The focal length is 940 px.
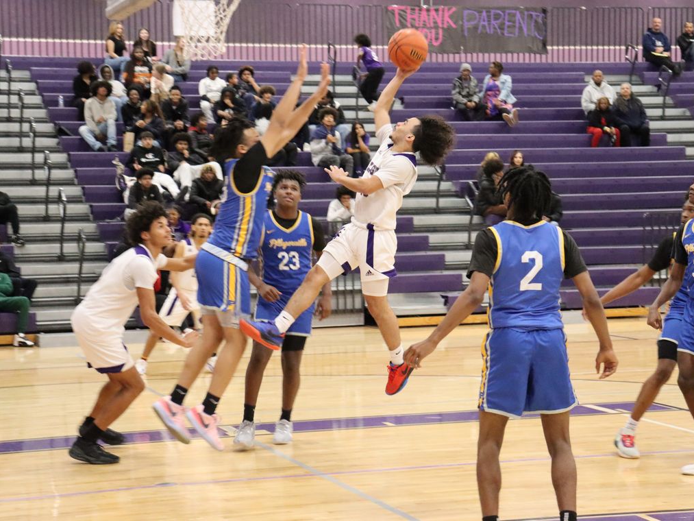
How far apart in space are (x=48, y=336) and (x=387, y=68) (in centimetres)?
1027

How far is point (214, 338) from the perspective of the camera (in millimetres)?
5973

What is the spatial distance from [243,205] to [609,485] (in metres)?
2.73

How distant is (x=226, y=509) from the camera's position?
483 centimetres

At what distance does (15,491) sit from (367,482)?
6.50 ft

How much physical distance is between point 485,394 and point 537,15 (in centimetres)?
1846

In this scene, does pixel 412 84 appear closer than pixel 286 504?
No

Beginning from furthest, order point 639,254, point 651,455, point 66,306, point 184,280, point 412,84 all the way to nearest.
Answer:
point 412,84 > point 639,254 > point 66,306 > point 184,280 > point 651,455

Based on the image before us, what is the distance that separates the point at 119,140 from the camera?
15762mm

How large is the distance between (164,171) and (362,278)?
330 inches

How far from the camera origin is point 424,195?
54.1 feet

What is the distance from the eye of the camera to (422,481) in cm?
542

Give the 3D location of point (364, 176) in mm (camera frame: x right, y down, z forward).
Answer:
(114, -560, 6260)

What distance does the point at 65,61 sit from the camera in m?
18.5

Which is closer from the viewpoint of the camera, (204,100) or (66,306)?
(66,306)

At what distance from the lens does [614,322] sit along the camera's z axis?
14.0 meters

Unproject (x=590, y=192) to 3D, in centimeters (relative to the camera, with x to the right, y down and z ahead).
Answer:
(441, -123, 1703)

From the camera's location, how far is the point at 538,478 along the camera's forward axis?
5.50m

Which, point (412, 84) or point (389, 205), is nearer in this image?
point (389, 205)

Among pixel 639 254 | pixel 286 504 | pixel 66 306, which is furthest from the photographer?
pixel 639 254

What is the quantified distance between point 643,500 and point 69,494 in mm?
3112

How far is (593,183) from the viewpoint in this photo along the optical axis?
669 inches

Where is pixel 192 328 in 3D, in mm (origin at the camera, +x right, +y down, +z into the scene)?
(-2008, 875, 12146)
